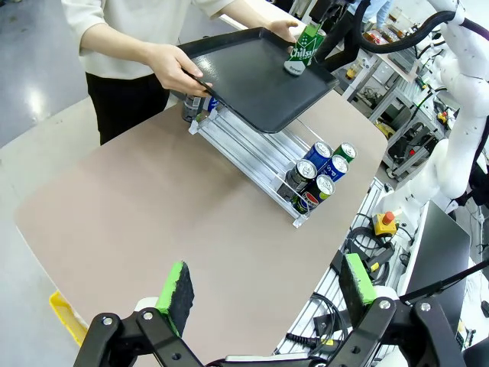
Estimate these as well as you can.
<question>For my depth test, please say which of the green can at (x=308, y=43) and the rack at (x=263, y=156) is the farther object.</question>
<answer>rack</answer>
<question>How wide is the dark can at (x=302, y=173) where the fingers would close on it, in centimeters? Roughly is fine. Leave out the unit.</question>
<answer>5</answer>
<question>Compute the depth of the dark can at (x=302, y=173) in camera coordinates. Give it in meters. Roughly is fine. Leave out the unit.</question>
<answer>0.60</answer>
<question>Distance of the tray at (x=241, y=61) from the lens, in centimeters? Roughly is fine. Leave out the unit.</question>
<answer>64</answer>
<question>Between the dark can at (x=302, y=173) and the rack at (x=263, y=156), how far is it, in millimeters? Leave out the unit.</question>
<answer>175</answer>
